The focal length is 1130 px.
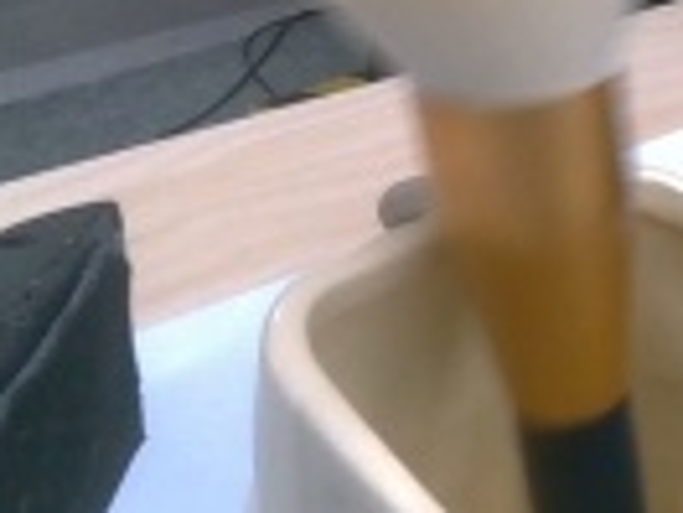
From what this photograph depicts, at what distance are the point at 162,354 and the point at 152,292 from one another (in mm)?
52

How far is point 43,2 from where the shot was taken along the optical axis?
1826mm

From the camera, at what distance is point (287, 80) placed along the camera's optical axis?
1.756 m

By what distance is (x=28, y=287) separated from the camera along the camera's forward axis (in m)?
0.084

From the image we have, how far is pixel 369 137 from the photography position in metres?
0.414

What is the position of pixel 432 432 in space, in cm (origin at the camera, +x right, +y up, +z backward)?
(1.4, -2.7, -17.4)

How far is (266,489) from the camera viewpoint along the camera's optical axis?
0.458 ft

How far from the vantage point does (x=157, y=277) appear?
339 mm

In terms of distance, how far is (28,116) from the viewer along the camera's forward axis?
1.583 metres

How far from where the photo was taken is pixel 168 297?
1.091ft

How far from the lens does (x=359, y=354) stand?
153 millimetres

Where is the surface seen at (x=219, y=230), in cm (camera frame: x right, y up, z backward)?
(-3.8, 0.9, -36.0)

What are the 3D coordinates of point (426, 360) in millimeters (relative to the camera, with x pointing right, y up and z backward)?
(13, -15, -165)
